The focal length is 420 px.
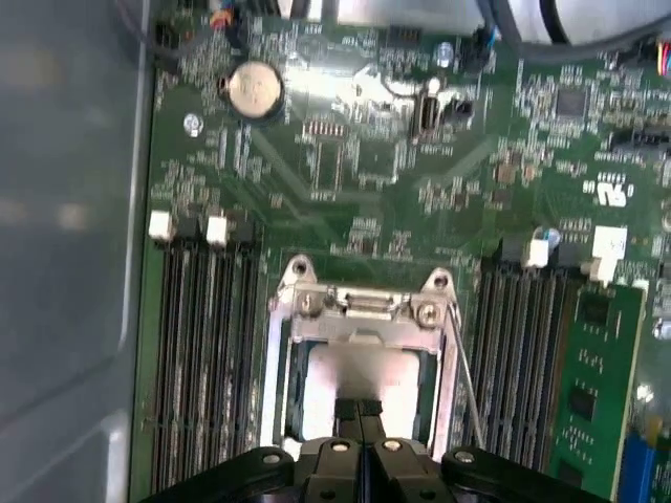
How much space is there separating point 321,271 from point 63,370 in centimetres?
9.1

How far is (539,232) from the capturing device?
0.164 m

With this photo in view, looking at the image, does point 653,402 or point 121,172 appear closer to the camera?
point 121,172

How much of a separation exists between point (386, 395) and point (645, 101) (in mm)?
153

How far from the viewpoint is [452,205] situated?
164 mm

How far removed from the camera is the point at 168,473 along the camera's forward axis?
6.62 inches

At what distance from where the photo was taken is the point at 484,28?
0.138m

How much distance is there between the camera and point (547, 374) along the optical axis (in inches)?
6.48

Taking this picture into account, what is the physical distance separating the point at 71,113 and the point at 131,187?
40 mm

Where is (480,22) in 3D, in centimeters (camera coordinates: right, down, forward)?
(6.2, -9.8, 17.2)

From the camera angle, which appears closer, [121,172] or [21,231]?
[21,231]

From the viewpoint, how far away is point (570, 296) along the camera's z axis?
0.159 meters

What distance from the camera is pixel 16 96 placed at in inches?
3.84

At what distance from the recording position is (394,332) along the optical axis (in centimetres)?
15.9

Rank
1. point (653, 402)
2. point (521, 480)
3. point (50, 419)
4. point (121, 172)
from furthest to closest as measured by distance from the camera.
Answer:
point (653, 402) → point (121, 172) → point (50, 419) → point (521, 480)

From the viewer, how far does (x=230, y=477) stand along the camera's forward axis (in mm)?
95

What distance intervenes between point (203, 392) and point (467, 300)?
4.38 inches

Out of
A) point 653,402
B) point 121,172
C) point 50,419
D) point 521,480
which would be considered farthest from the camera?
point 653,402

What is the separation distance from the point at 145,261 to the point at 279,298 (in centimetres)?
5.5

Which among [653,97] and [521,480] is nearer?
[521,480]

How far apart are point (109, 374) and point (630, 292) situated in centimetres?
18.3

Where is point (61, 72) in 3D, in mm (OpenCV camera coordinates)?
(-74, -50, 112)

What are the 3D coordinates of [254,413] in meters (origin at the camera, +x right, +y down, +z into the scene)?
(-0.032, 0.063, 0.167)
